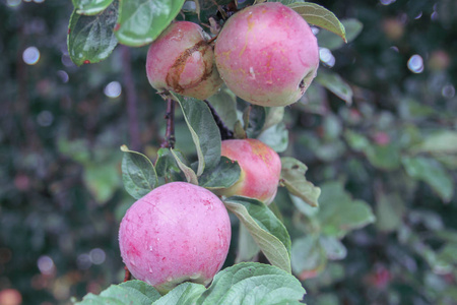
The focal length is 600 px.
the red apple at pixel (175, 236) real width: 7 cm
the green leaf at pixel (201, 131) to the red apple at pixel (175, 236) straight line: 8 cm
